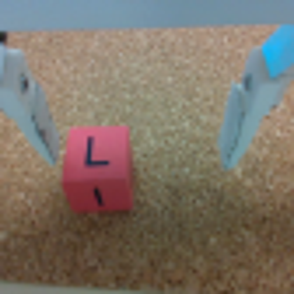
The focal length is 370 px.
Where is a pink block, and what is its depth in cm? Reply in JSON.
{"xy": [96, 162], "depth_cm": 18.6}
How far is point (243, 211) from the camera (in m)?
0.209
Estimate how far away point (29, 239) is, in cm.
20.5
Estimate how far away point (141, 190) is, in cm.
22.0
